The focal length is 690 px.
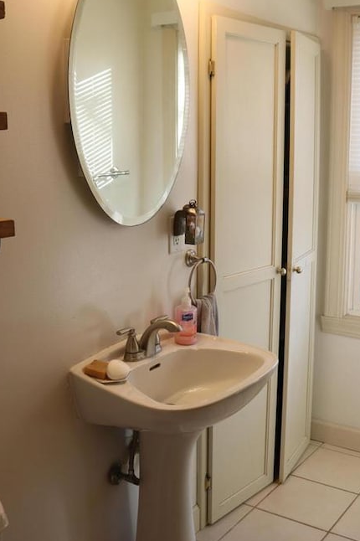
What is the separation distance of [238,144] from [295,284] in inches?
28.0

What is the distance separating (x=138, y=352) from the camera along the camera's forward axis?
209 cm

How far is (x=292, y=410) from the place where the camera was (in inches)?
120

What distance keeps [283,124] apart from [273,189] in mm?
266

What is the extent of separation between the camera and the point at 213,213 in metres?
2.46

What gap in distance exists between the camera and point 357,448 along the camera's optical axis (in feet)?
10.8

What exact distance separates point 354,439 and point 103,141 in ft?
6.87

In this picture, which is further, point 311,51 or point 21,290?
point 311,51

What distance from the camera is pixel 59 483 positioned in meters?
1.98

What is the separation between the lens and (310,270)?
3.09 meters

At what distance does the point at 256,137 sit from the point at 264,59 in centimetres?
29

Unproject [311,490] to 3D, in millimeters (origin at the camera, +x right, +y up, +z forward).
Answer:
(564, -938, 2938)

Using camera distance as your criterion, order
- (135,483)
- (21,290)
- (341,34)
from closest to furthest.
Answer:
1. (21,290)
2. (135,483)
3. (341,34)

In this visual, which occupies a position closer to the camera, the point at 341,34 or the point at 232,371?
the point at 232,371

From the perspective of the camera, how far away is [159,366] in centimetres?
216

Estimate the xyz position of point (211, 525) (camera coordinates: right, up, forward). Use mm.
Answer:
(121, -979, 2662)

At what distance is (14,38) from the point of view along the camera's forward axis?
166 cm

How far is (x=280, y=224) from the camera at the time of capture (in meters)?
2.81

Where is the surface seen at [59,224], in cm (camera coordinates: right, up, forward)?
(-32, 12, 186)

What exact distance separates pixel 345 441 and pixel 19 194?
225cm

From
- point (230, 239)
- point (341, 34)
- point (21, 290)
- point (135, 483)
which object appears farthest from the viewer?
point (341, 34)

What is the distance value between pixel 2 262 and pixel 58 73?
0.51 m

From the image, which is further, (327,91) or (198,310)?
(327,91)
